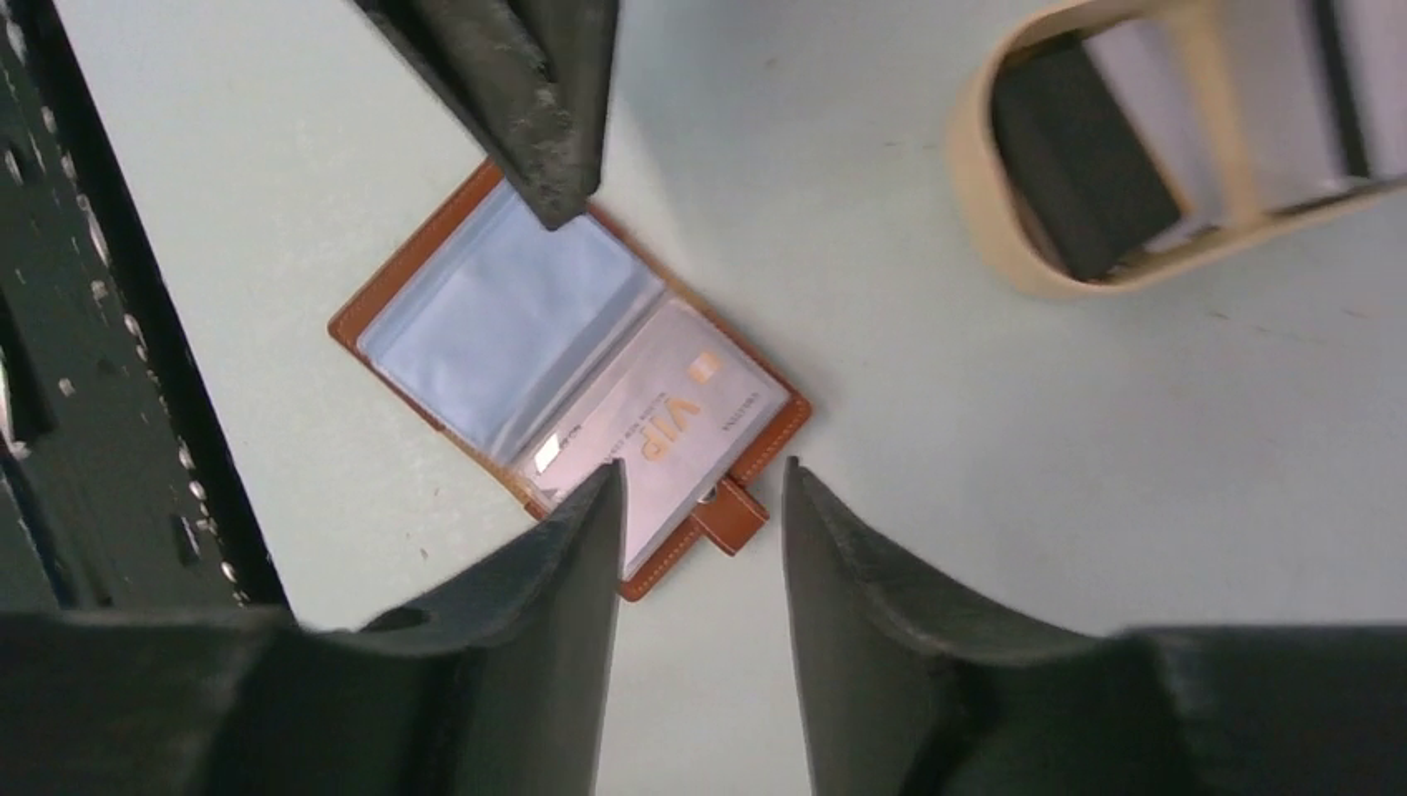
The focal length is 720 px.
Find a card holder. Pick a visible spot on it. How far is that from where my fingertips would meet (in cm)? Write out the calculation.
Where the fingertips would meet: at (702, 479), depth ≈ 14.9 cm
Card holder: at (490, 385), depth ≈ 27.5 cm
Ahead = object depth − fingertip depth = 27.5 − 14.9 = 12.6 cm
Right of the fingertips ≈ -8.3 cm
Down from the fingertips ≈ -2.2 cm
Straight-line distance = √(ahead² + right² + down²) = √(12.6² + (-8.3)² + (-2.2)²) = 15.2 cm
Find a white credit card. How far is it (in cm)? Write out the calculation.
Pixel: (681, 402)
Edges: (590, 379), (711, 488)
Size in the image = √((711 − 590)² + (488 − 379)²) = 163 px
Physical size ≈ 6.2 cm
Depth = focal length × physical size ÷ size in the image = 720 × 6.2 ÷ 163 = 27.4 cm
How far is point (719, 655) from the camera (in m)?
0.287
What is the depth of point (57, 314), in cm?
26.5
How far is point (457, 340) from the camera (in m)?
0.273
